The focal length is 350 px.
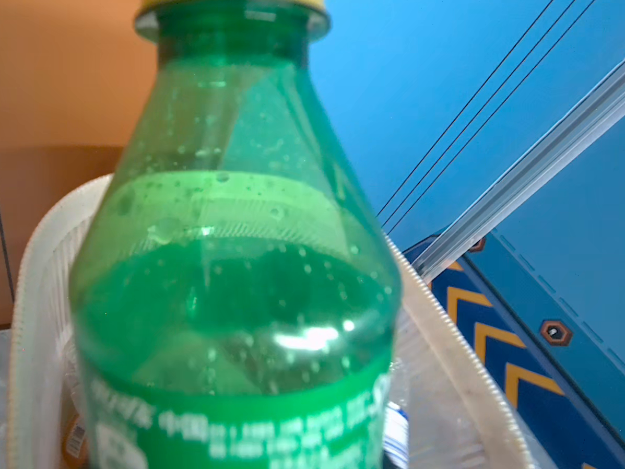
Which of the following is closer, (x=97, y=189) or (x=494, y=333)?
(x=97, y=189)

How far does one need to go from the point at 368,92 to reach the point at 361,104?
0.047 ft

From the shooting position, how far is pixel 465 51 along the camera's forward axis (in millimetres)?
424

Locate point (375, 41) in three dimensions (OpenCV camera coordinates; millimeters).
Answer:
(55, -171, 348)

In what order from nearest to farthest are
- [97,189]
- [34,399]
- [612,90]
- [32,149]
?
[34,399] < [97,189] < [32,149] < [612,90]

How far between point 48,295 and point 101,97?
0.158m

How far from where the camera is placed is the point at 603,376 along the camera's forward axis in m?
0.682

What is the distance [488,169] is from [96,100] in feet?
2.106

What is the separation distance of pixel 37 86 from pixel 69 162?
0.068 meters

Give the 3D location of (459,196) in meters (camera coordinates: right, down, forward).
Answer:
(0.257, -0.066, 0.715)

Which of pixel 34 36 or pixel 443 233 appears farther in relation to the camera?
pixel 443 233

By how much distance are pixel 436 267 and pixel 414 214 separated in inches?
8.52

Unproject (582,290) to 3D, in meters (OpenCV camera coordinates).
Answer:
(0.432, 0.085, 0.693)

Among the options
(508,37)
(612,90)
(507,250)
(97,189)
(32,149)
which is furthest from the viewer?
(507,250)

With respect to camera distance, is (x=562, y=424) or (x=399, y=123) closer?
(x=399, y=123)

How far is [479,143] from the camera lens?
597 millimetres

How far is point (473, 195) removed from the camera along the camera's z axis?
73.9 cm

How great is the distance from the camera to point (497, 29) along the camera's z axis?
423 mm

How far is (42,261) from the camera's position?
150mm

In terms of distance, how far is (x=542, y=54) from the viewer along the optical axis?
19.63 inches

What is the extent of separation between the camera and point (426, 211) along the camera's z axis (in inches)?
27.71

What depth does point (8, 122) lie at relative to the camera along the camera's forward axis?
21.9 cm

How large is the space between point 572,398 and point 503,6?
61.7cm
